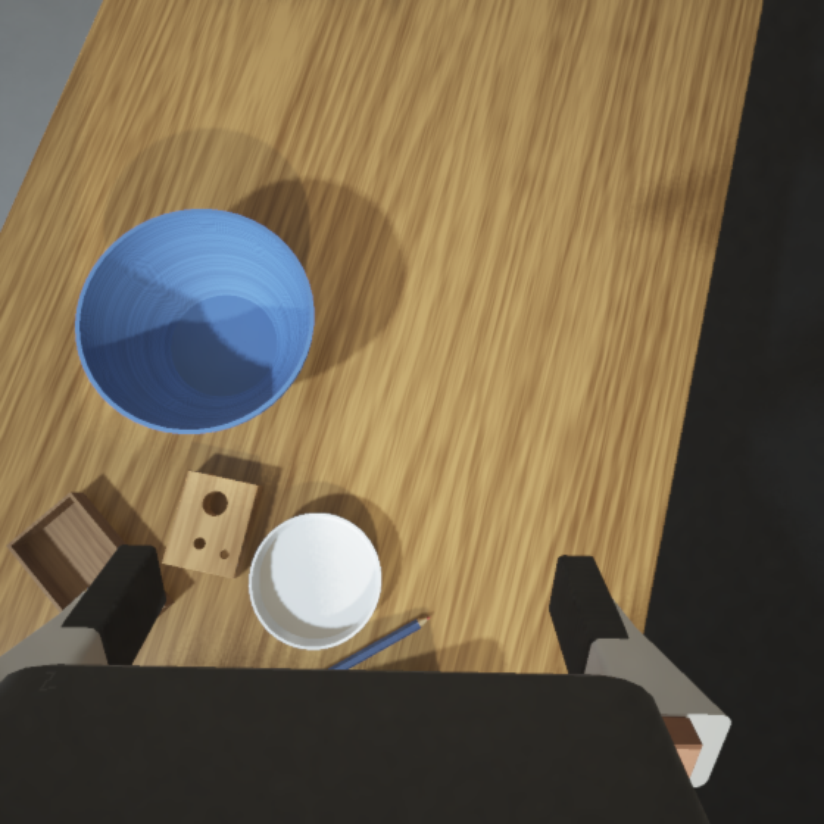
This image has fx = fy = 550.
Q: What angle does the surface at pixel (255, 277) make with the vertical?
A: Around 36°.
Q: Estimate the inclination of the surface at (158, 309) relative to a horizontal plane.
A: Around 53°.
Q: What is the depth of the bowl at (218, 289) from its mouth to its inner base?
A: Around 61 mm.
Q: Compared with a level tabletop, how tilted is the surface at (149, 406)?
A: Around 64°.
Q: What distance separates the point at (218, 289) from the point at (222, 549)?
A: Around 192 mm.
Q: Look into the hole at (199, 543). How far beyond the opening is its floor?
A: Around 11 mm.
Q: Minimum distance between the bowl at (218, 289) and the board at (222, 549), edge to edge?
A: Around 37 mm.
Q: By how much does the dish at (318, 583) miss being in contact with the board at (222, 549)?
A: Around 9 mm.
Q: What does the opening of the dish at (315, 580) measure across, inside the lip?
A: Around 87 mm.
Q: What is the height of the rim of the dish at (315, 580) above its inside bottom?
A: Around 13 mm.
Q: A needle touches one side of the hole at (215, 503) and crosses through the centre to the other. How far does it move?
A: Around 18 mm.
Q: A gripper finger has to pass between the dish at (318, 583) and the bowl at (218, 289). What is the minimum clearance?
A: Around 76 mm.
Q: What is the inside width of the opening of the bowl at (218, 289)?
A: Around 145 mm.
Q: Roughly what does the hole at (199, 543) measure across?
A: Around 8 mm.
